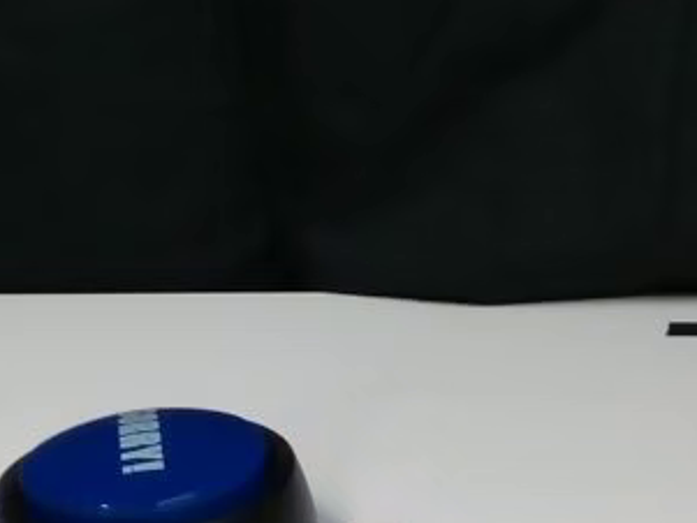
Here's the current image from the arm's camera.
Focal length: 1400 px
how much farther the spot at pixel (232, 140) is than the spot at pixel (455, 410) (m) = 0.136
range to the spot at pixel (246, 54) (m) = 0.592
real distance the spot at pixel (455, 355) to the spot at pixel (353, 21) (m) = 0.141
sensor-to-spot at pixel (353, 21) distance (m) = 0.560
